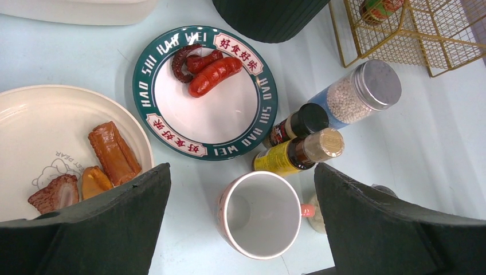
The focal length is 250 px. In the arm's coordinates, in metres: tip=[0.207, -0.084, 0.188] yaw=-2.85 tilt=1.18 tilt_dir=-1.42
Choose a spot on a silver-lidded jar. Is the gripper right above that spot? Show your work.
Silver-lidded jar: at (361, 91)
Where the gripper would land: (197, 191)
Error right in the picture: about 0.152 m
Error up in the picture: about 0.099 m
Picture right, in the arm's axes = (cos(yaw), sin(yaw)) = (cos(-2.85), sin(-2.85)) = (-0.958, -0.287)
Picture up, in the arm's axes = (-sin(yaw), cos(yaw)) = (0.287, -0.958)
Move = error right * picture right + error up * picture up = 0.152 * (-0.958, -0.287) + 0.099 * (0.287, -0.958) = (-0.117, -0.138) m
New position = tip + move = (0.207, -0.084) + (-0.117, -0.138) = (0.090, -0.222) m
Distance to move = sqrt((-0.117)^2 + (-0.138)^2) = 0.181 m
Lined up (within 0.02 m)? 0.181 >= 0.02, so no
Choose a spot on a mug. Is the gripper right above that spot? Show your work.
Mug: at (261, 215)
Where the gripper would land: (197, 191)
Error right in the picture: about 0.072 m
Error up in the picture: about -0.030 m
Picture right, in the arm's axes = (cos(yaw), sin(yaw)) = (cos(-2.85), sin(-2.85)) = (-0.958, -0.287)
Picture up, in the arm's axes = (-sin(yaw), cos(yaw)) = (0.287, -0.958)
Move = error right * picture right + error up * picture up = 0.072 * (-0.958, -0.287) + (-0.030) * (0.287, -0.958) = (-0.078, 0.008) m
New position = tip + move = (0.207, -0.084) + (-0.078, 0.008) = (0.129, -0.076) m
Distance to move = sqrt((-0.078)^2 + 0.008^2) = 0.078 m
Lined up (within 0.02 m)? 0.078 >= 0.02, so no
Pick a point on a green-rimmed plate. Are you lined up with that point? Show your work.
Green-rimmed plate: at (143, 80)
Where the gripper would land: (197, 191)
Error right in the picture: about -0.079 m
Error up in the picture: about 0.137 m
Picture right, in the arm's axes = (cos(yaw), sin(yaw)) = (cos(-2.85), sin(-2.85)) = (-0.958, -0.287)
Picture up, in the arm's axes = (-sin(yaw), cos(yaw)) = (0.287, -0.958)
Move = error right * picture right + error up * picture up = -0.079 * (-0.958, -0.287) + 0.137 * (0.287, -0.958) = (0.115, -0.109) m
New position = tip + move = (0.207, -0.084) + (0.115, -0.109) = (0.322, -0.193) m
Distance to move = sqrt(0.115^2 + (-0.109)^2) = 0.158 m
Lined up (within 0.02 m)? 0.158 >= 0.02, so no
